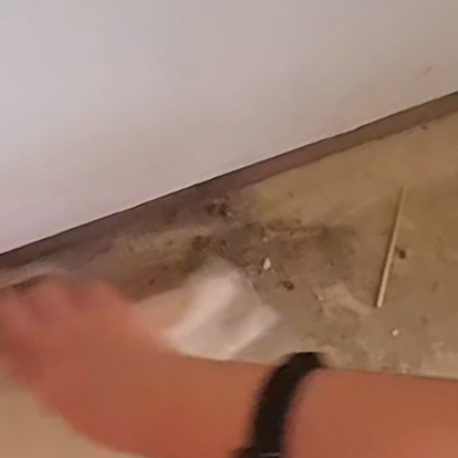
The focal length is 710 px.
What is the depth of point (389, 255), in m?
0.537
